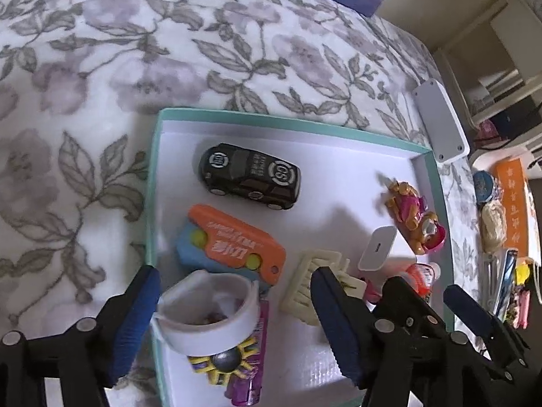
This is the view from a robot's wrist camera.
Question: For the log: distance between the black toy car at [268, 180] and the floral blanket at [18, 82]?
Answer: Approximately 8.9 in.

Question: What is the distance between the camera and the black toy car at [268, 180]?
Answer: Approximately 7.1 in.

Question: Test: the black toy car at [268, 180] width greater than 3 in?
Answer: No.

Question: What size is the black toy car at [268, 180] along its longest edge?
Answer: Approximately 2.8 in.

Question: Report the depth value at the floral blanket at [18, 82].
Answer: Approximately 6.8 in.

